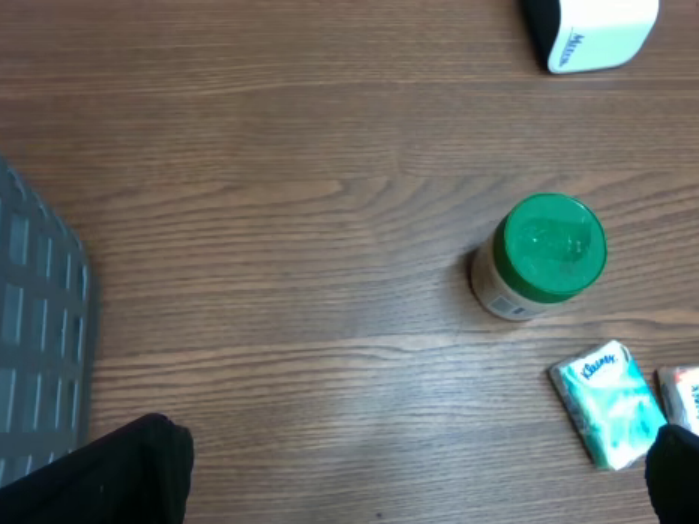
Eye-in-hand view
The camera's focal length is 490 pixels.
<question>Camera-to-teal packet range?
[A] 32.5 centimetres [B] 17.6 centimetres [C] 9.5 centimetres [D] 60.1 centimetres</question>
<answer>A</answer>
<question>The teal packet width?
[A] 5.6 centimetres [B] 11.8 centimetres</question>
<answer>A</answer>
